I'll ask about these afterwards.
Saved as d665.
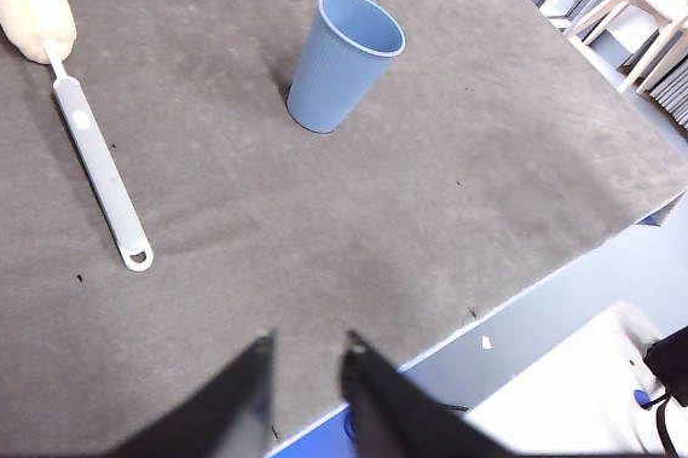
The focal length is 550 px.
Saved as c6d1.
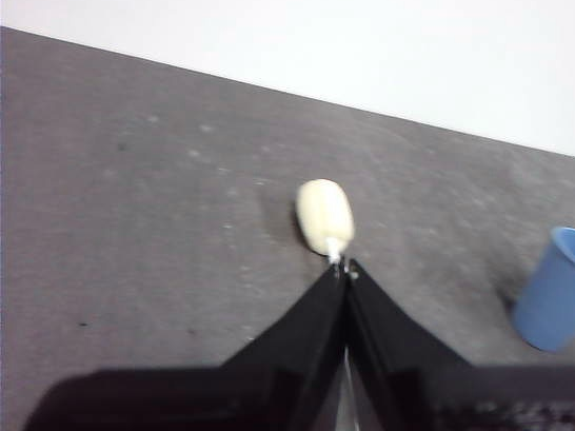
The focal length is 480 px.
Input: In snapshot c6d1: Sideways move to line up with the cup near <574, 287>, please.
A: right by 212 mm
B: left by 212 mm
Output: A
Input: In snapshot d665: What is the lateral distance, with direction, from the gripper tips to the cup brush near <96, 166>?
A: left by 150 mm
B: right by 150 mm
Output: A
